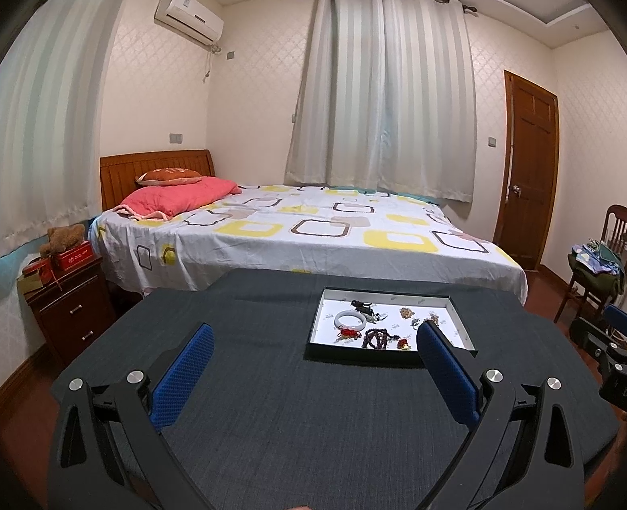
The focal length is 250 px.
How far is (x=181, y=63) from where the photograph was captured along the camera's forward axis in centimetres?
144.4

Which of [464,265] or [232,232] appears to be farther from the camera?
[232,232]

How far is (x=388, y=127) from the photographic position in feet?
5.902

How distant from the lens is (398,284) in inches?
27.98

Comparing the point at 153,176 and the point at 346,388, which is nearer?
the point at 346,388

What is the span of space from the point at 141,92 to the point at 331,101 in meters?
1.548

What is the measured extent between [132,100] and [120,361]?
1.758 metres

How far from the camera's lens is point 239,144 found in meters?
2.118

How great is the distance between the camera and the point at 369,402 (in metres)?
0.328

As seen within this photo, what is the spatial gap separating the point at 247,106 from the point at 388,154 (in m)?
1.375

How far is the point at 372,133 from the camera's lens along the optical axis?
1.805m

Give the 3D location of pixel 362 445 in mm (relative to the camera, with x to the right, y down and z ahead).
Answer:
(65, 256, 255)

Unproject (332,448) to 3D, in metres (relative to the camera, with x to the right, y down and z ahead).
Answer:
(0.025, 0.256, 0.253)

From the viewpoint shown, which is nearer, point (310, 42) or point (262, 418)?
point (262, 418)

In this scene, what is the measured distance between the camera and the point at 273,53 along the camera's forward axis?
1751 millimetres

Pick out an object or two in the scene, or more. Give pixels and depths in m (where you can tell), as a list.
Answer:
- nightstand (67, 309)
- shallow black tray (464, 329): 0.443 m
- dark bead string (376, 338)
- red knotted charm (348, 334): 0.481 m
- dark grey table (300, 417): 0.302 m

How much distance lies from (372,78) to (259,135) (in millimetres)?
1143

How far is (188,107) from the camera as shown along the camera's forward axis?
1.747 metres
